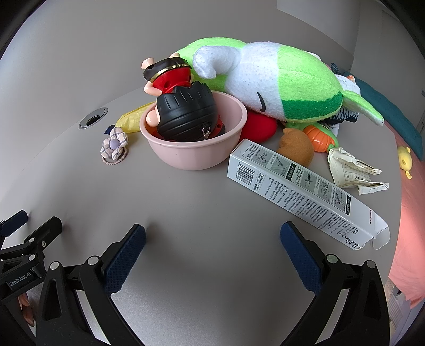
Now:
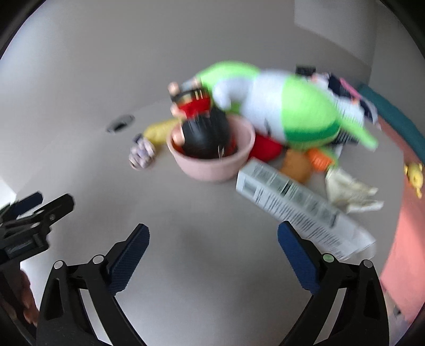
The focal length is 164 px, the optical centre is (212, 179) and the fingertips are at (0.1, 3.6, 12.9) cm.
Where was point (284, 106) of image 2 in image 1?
[281, 74]
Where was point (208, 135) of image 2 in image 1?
[190, 112]
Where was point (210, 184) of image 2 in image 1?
[195, 173]
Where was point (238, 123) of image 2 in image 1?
[225, 99]
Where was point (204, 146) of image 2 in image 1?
[186, 126]
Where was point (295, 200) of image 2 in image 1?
[303, 184]
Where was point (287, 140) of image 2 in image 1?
[285, 115]
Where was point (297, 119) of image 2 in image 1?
[297, 88]
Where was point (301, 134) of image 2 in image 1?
[302, 105]
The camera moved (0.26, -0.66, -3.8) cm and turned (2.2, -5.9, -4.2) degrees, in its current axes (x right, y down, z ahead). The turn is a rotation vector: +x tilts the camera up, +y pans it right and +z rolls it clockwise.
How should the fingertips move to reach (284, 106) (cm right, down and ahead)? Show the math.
Match in image 1: (281, 74)
Lens distortion: too large to triangulate
Depth ≈ 15.2 cm
Right of the camera ≈ 7.8 cm
Down from the camera ≈ -7.9 cm
From the fingertips = (right, down, depth) − fingertips = (7.8, -7.9, 15.2) − (0.1, 3.6, 12.9) = (7.7, -11.5, 2.3) cm
Between the fingers? no
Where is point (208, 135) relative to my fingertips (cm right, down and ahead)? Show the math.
Match in image 1: (190, 112)
Lens distortion: too large to triangulate
Depth ≈ 15.9 cm
Right of the camera = (x − centre x) × depth ÷ focal length = (208 − 212) × 15.9 ÷ 164 = -0.4 cm
Down from the camera = (y − centre y) × depth ÷ focal length = (135 − 179) × 15.9 ÷ 164 = -4.3 cm
From the fingertips = (right, down, depth) − fingertips = (-0.4, -4.3, 15.9) − (0.1, 3.6, 12.9) = (-0.5, -7.9, 3.0) cm
Between the fingers? no
